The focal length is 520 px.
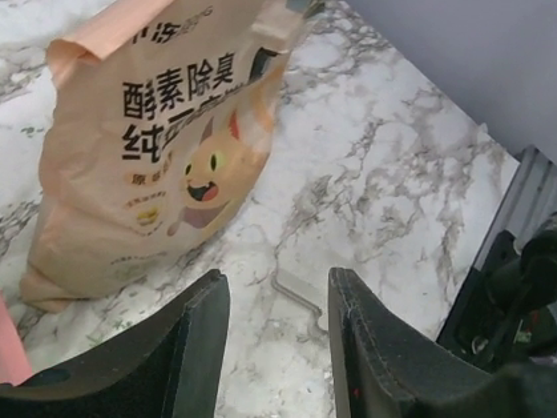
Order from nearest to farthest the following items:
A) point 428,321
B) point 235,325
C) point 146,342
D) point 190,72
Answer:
1. point 146,342
2. point 190,72
3. point 235,325
4. point 428,321

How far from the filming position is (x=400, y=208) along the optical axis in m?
0.637

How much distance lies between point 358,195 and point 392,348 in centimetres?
53.7

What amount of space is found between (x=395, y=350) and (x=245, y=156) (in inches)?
14.30

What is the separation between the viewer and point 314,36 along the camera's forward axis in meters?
0.724

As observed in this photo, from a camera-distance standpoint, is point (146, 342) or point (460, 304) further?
point (460, 304)

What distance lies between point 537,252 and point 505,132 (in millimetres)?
347

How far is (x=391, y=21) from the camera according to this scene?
818 millimetres

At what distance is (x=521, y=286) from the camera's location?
1.858 feet

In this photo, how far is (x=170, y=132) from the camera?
13.06 inches

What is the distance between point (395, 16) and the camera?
2.660 feet

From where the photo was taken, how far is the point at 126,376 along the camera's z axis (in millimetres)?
74

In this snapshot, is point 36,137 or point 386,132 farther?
point 386,132

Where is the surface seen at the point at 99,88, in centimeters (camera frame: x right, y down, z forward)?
(-9.2, -6.2, 27.1)

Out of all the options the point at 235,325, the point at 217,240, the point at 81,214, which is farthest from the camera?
the point at 217,240

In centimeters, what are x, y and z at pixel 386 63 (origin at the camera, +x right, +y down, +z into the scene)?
(16.0, -21.5, 76.5)

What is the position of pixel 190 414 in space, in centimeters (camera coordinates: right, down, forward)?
(-1.6, 3.9, 9.8)

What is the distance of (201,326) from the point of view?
0.353 ft

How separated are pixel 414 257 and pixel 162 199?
14.01 inches

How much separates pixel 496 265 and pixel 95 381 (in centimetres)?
65.6

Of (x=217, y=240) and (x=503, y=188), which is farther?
(x=503, y=188)

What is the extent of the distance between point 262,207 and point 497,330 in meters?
0.310

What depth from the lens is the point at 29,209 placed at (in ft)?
1.482
